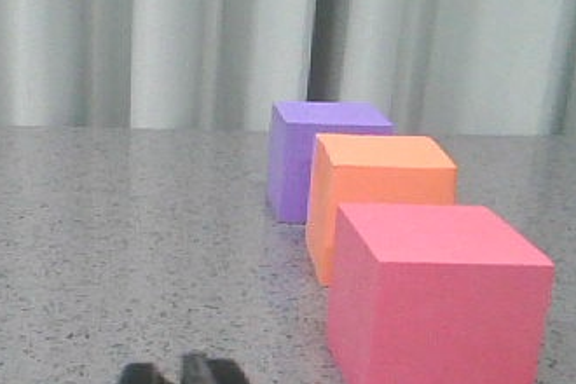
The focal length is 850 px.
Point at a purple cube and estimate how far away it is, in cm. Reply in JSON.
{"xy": [297, 121], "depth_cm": 48.2}
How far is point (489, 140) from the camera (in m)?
0.702
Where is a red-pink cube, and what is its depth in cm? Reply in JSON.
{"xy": [440, 292], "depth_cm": 28.9}
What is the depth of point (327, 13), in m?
0.716
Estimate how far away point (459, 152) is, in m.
0.663
